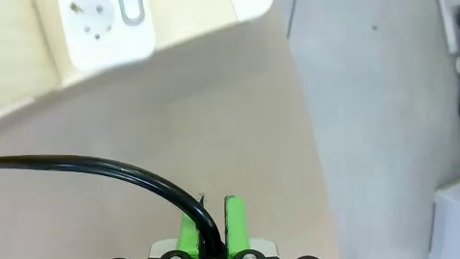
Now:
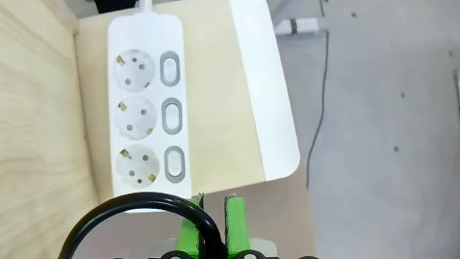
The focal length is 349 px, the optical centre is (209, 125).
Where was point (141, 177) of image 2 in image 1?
[98, 32]
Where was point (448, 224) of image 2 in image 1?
[437, 104]
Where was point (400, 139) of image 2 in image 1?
[377, 17]
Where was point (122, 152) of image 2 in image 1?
[73, 7]
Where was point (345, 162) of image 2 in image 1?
[325, 45]
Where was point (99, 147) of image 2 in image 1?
[51, 16]
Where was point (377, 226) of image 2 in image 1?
[366, 108]
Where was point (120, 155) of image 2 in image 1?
[71, 11]
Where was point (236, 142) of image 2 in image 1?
out of view
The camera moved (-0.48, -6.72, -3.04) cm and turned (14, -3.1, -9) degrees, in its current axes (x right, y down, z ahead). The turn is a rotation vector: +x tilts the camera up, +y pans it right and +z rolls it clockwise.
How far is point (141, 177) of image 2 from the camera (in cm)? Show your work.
Match in image 1: (98, 32)
Lens distortion: too large to triangulate
Estimated depth ≈ 29.4 cm
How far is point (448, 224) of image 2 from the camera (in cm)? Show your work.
Match in image 1: (437, 104)
Lens distortion: too large to triangulate
Estimated depth ≈ 140.7 cm
